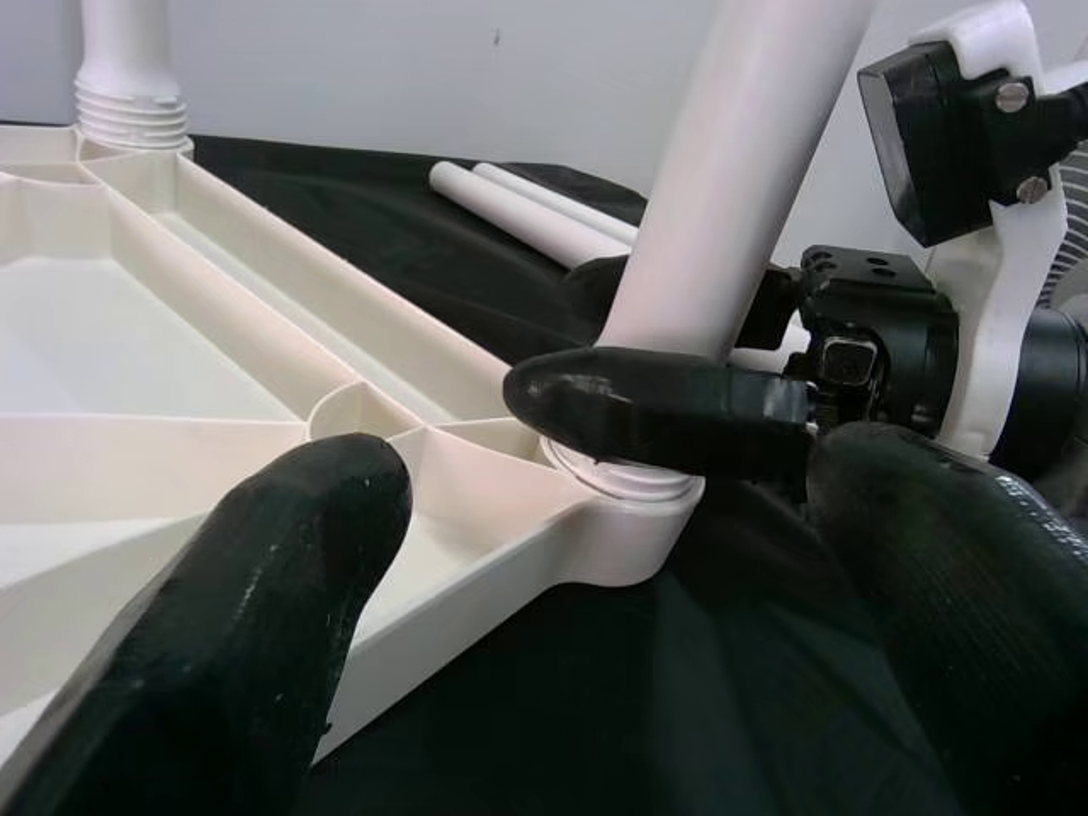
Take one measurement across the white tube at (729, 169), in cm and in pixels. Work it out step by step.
True span ≈ 3.3 cm
Endpoints: (669, 146), (795, 195)
Span in the image = √((795 - 669)² + (195 - 146)²) = 135 px
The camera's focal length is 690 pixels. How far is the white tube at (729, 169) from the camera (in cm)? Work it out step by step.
Depth = focal length × true span / span in the image = 690 × 3.3 / 135 = 16.9 cm
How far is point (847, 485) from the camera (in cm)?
8.8
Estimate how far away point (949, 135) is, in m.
0.145
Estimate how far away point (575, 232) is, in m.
0.491
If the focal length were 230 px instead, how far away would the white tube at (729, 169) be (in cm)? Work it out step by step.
Depth = focal length × true span / span in the image = 230 × 3.3 / 135 = 5.6 cm
